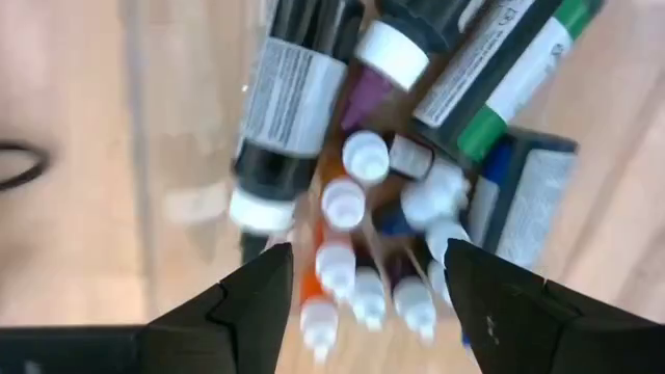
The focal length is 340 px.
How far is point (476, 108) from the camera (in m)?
0.128
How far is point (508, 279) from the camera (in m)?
0.074
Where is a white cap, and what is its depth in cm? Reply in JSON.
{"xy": [387, 51], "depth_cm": 11.7}
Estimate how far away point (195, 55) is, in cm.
14.2
